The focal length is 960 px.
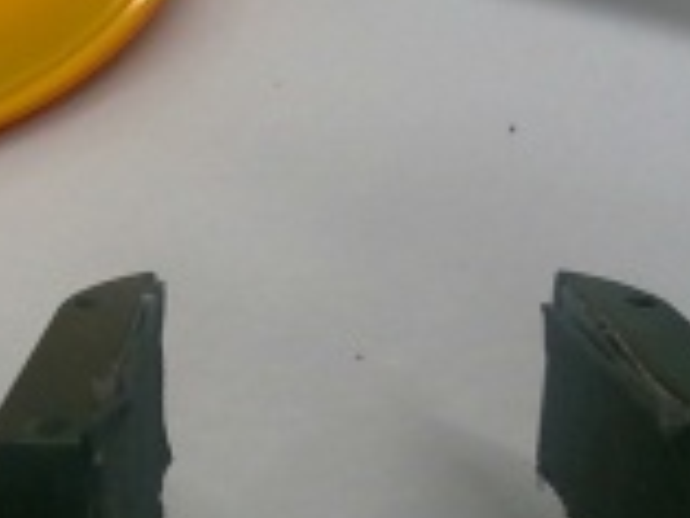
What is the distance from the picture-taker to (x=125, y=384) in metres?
0.08

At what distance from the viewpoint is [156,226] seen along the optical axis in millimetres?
154

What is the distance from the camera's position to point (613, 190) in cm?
15.4

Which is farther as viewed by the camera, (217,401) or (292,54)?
(292,54)

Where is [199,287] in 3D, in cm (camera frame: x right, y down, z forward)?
(-2.3, 0.4, 14.6)

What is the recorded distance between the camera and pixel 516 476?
0.12 metres

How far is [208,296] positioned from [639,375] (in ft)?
0.26

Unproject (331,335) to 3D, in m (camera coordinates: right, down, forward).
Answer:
(-0.002, 0.011, 0.140)

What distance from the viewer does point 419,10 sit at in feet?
0.60

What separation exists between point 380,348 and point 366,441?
0.01 m

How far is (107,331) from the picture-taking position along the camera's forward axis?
0.279 ft

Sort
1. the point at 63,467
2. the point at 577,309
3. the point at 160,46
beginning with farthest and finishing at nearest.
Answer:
the point at 160,46 > the point at 577,309 > the point at 63,467

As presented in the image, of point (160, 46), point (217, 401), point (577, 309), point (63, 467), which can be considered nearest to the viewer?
point (63, 467)

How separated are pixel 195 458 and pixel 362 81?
0.08 meters

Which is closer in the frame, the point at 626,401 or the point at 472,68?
the point at 626,401

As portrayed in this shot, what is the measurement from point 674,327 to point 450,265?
0.06 meters

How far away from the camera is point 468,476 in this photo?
12.6 centimetres

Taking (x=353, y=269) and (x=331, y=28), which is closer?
(x=353, y=269)

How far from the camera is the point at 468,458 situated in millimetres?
127

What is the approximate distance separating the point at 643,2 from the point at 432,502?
106mm

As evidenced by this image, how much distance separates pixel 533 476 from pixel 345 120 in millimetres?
71

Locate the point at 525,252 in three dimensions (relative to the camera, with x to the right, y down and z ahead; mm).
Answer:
(27, -1, 147)

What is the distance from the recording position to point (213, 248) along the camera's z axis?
0.494 ft
